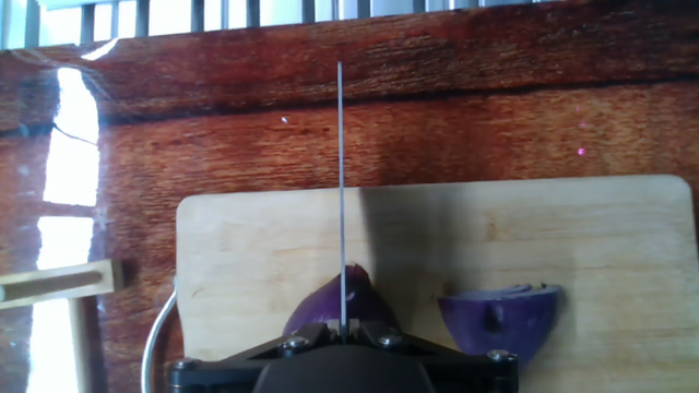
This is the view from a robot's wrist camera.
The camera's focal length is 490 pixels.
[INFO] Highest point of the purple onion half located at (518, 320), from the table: 49 mm
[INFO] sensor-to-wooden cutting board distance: 317 mm
